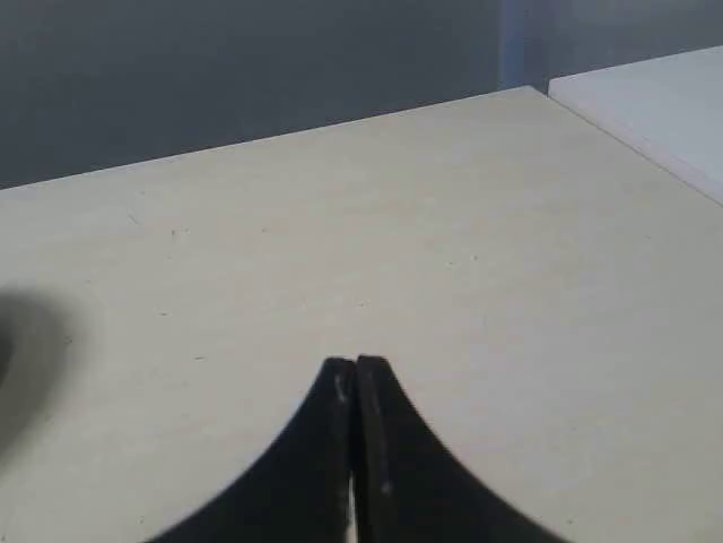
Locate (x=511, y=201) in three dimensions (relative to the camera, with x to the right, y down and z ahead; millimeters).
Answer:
(125, -39, 458)

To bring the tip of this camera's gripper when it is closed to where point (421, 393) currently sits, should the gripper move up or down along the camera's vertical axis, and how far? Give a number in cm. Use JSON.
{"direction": "down", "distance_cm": 4.7}

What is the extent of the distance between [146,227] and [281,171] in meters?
0.14

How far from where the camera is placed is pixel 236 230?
1.560ft

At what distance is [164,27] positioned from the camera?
658 millimetres

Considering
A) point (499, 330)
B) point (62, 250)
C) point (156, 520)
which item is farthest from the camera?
point (62, 250)

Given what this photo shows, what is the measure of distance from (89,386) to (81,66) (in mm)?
464

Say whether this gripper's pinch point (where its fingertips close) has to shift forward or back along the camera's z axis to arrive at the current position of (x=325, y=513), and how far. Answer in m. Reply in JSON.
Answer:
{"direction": "back", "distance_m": 0.056}

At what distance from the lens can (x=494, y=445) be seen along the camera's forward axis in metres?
0.28

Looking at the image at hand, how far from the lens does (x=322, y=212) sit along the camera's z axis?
19.00 inches

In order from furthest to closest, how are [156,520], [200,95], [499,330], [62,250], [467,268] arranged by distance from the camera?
[200,95] → [62,250] → [467,268] → [499,330] → [156,520]

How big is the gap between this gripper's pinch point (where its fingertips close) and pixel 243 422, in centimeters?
20.5

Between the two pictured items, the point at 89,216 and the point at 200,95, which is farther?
the point at 200,95

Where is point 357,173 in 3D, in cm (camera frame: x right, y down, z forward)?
(-0.2, -7.3, 53.5)

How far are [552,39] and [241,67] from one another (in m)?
0.42

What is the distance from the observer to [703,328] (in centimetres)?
32.0

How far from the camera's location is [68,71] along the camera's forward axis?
2.164 feet

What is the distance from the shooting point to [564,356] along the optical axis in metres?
0.32

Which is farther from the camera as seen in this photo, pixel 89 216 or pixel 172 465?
pixel 89 216

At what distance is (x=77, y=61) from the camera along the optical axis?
656mm

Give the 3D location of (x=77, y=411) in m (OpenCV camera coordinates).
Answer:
(-0.164, 0.094, 0.328)

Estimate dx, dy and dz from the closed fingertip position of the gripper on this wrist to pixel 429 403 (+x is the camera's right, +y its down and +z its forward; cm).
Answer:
(3.9, 5.1, 18.1)

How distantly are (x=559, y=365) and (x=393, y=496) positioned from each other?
266 mm

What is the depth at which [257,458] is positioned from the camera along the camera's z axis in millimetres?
286

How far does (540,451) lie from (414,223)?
22.0 centimetres

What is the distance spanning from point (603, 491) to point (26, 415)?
315mm

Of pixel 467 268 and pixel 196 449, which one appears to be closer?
pixel 196 449
